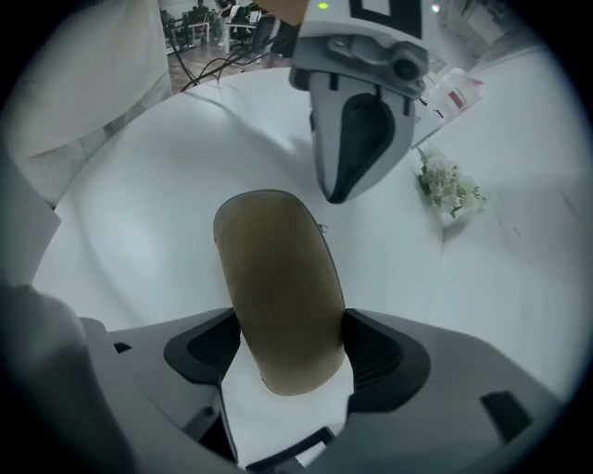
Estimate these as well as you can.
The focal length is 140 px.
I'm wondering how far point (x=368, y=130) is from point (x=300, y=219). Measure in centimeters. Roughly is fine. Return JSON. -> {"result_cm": 9}
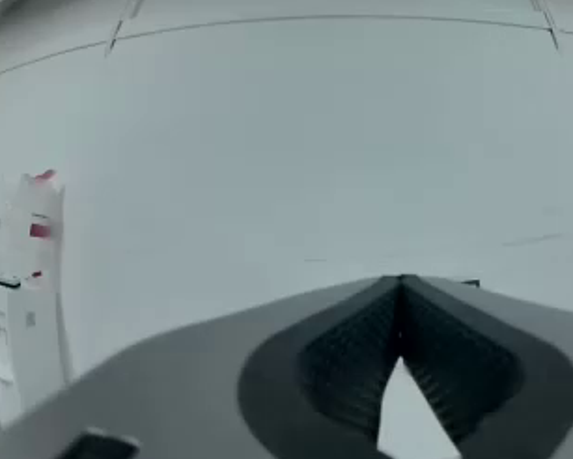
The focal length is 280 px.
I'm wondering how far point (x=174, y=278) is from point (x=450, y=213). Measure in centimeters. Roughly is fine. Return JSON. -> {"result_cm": 107}
